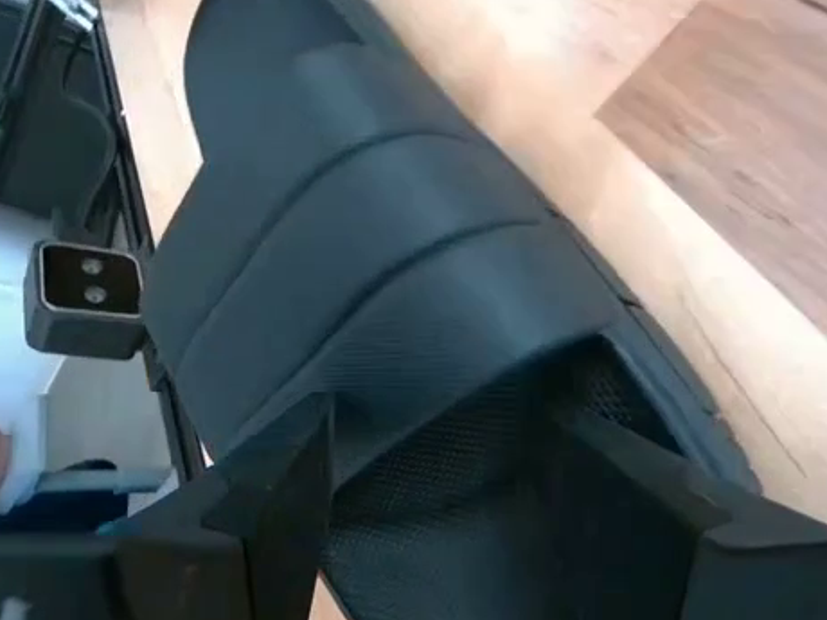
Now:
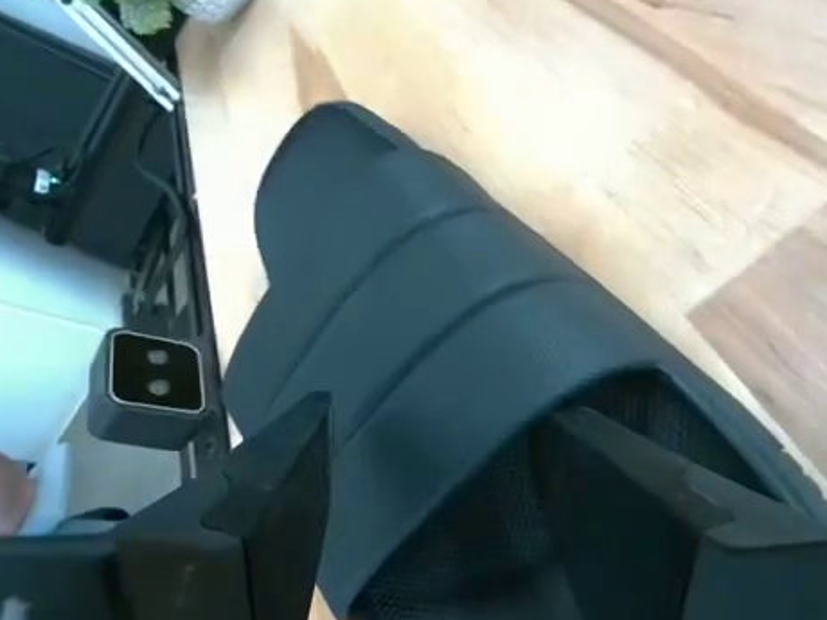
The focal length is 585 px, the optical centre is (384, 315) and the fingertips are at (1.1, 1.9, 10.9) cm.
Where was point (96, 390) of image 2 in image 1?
[30, 304]
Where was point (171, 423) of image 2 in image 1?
[114, 331]
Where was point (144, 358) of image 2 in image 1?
[78, 268]
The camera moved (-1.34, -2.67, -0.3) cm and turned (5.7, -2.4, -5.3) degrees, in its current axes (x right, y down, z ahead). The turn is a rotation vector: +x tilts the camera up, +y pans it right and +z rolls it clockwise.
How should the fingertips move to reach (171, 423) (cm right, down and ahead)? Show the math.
Match in image 1: (114, 331)
Lens distortion: small
Corrected for the turn = (114, 331) rotated by (-5.7, 2.4, 5.3) degrees = (139, 365)
Disparity in y = 365 - 423 = -58 px
Pixels from centre = 365 - 315 = 50 px
Depth = (focal length · move down - pixels from centre · move ahead) / disparity = (585 · (-2.67) - 50 · (-0.3)) / (-58) = (-1561.95 - (-15)) / (-58) = -1546.95 / (-58) = 26.7 cm
Right of the camera = (x - centre x) · depth / focal length = (171 - 384) · 26.7 / 585 = -9.7 cm
Down from the camera = (y - centre y) · depth / focal length = (423 - 315) · 26.7 / 585 = 4.9 cm
From the fingertips = (right, down, depth) - fingertips = (-9.7, 4.9, 26.7) - (1.1, 1.9, 10.9) = (-10.8, 3.0, 15.8) cm
Is that point where the fingertips would close? no
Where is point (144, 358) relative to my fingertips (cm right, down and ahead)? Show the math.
Match in image 1: (78, 268)
Lens distortion: small
Corrected for the turn = (78, 268) rotated by (-5.7, 2.4, 5.3) degrees = (113, 300)
Disparity in y = 300 - 358 = -58 px
Pixels from centre = 300 - 315 = -15 px
Depth = (focal length · move down - pixels from centre · move ahead) / disparity = (585 · (-2.67) - (-15) · (-0.3)) / (-58) = (-1561.95 - 4.5) / (-58) = -1566.45 / (-58) = 27.0 cm
Right of the camera = (x - centre x) · depth / focal length = (144 - 384) · 27.0 / 585 = -11.1 cm
Down from the camera = (y - centre y) · depth / focal length = (358 - 315) · 27.0 / 585 = 2.0 cm
From the fingertips = (right, down, depth) - fingertips = (-11.1, 2.0, 27.0) - (1.1, 1.9, 10.9) = (-12.2, 0.1, 16.1) cm
Is that point where the fingertips would close? no
